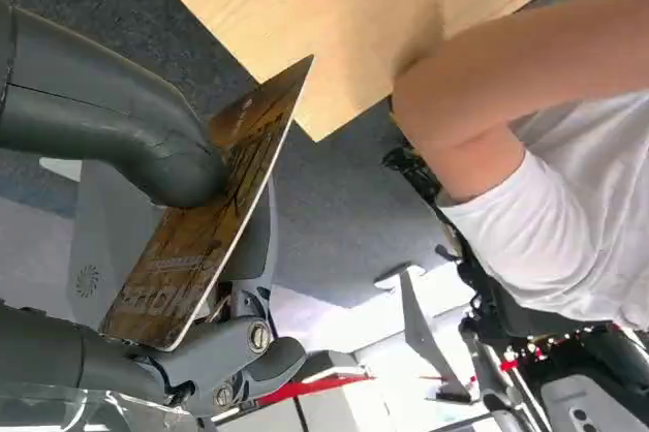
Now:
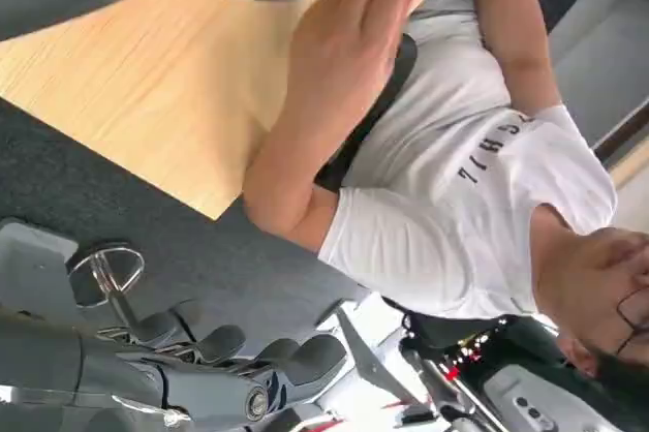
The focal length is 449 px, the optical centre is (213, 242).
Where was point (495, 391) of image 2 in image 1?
[553, 395]
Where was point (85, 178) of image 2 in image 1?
[184, 75]
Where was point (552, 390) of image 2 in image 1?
[620, 413]
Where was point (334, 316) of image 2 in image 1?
[397, 277]
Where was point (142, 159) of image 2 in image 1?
[260, 54]
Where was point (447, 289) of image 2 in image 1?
[553, 278]
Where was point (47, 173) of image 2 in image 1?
[148, 62]
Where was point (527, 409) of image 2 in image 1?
[583, 423]
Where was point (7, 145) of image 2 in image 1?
[116, 24]
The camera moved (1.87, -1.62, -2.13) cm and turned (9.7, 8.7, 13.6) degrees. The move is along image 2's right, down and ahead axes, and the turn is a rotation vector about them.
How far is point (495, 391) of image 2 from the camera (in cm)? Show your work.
Same point in image 1: (553, 395)
Lens distortion: small
Corrected for the turn = (553, 395) rotated by (-9.7, -8.7, -13.6) degrees = (504, 389)
Parallax in x = 504 - 495 = 9 px, too small to triangulate
Depth ≈ 145.9 cm
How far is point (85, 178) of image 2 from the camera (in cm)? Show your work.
Same point in image 1: (184, 75)
Lens distortion: small
Corrected for the turn = (184, 75) rotated by (-9.7, -8.7, -13.6) degrees = (88, 172)
Parallax in y = 172 - 178 = -6 px, too small to triangulate
Depth ≈ 141.0 cm
